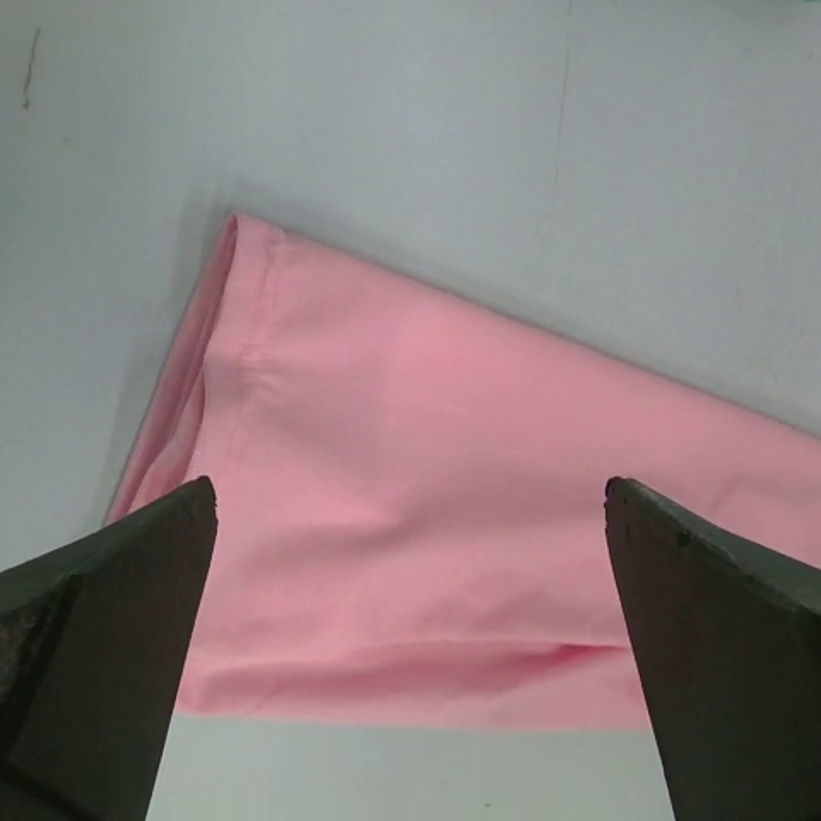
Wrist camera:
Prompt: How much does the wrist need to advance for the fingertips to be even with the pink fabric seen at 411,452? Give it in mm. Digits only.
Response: 85

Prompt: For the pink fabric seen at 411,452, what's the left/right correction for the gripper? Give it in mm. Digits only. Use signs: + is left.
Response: -3

